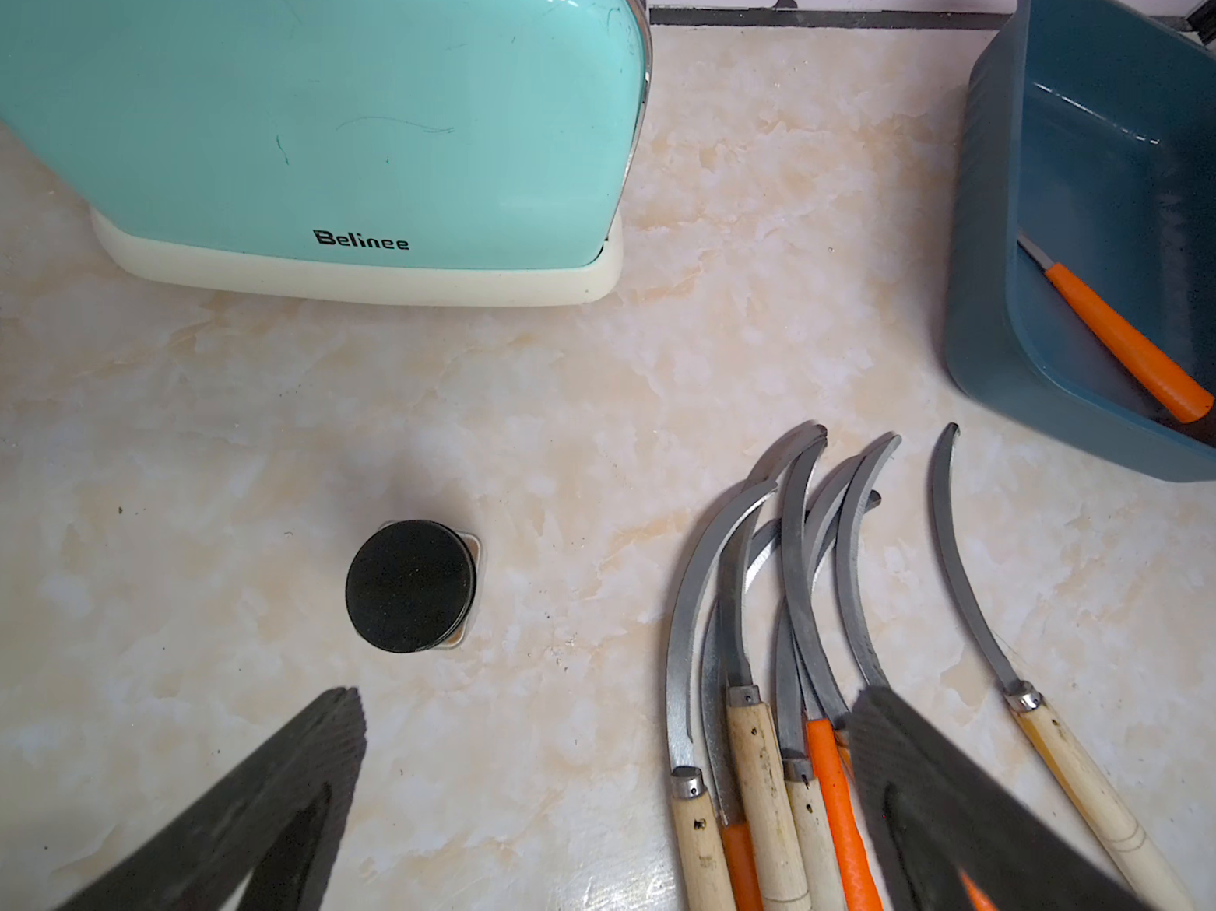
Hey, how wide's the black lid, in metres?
0.042 metres
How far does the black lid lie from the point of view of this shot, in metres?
0.179 metres
